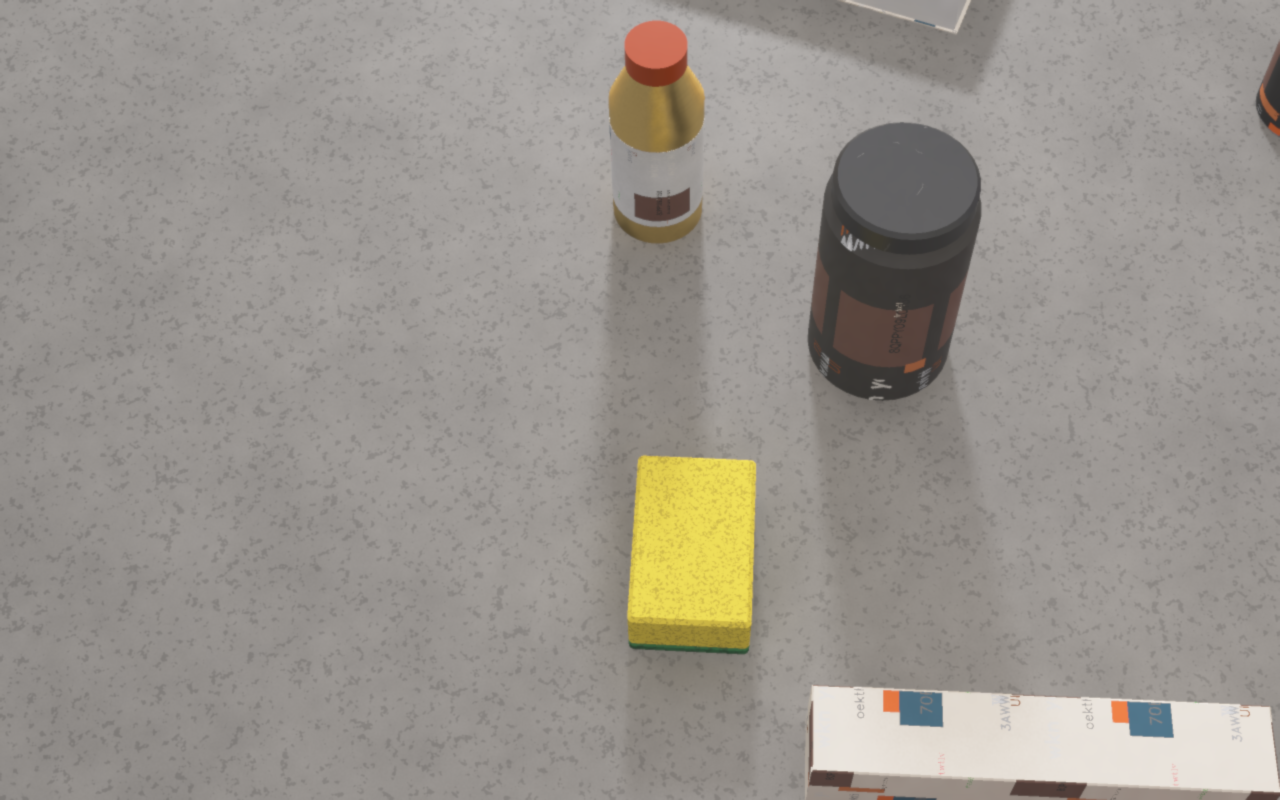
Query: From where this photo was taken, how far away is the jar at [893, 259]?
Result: approximately 79.9 cm
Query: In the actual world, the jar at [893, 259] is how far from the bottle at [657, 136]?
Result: approximately 14.6 cm
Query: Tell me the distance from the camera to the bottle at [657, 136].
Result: approximately 87.9 cm
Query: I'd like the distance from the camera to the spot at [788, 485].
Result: approximately 88.0 cm
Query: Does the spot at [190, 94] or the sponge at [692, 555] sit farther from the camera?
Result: the spot at [190, 94]
